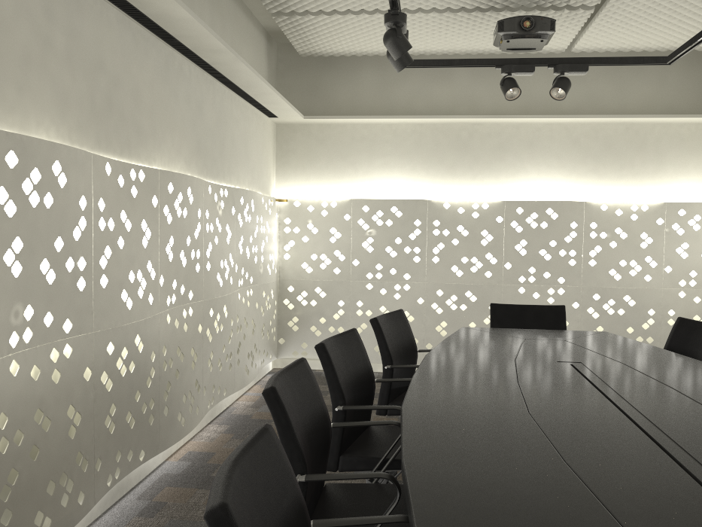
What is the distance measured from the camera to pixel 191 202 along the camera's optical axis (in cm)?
339

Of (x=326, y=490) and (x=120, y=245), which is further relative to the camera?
(x=120, y=245)

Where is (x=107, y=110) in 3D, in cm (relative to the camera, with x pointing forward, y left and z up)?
(265, 96, 60)

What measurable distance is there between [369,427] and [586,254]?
3104mm

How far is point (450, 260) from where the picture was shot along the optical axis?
5.22 meters

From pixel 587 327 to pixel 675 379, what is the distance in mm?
2944

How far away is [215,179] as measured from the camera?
399cm

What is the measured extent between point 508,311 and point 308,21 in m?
2.24

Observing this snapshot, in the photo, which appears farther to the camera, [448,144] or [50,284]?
[448,144]

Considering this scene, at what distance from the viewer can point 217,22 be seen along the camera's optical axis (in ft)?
13.0

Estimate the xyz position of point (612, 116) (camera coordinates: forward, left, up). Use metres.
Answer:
(4.95, -1.94, 1.09)

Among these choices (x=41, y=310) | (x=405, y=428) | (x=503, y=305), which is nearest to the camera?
(x=405, y=428)

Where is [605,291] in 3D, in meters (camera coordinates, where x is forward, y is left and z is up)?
(5.09, -1.94, -0.22)

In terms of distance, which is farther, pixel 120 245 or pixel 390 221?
pixel 390 221

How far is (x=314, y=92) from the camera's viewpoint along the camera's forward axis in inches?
214

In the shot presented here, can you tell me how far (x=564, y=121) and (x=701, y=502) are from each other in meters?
4.34

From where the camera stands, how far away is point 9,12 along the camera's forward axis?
6.66 feet

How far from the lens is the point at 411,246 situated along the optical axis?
17.3 feet

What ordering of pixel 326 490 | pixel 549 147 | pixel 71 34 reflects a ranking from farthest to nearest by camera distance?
pixel 549 147 → pixel 71 34 → pixel 326 490

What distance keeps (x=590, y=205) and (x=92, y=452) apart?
400 cm

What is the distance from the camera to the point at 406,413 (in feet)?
5.84

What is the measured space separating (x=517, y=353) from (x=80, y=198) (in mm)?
1774

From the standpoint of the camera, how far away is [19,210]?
6.53 feet
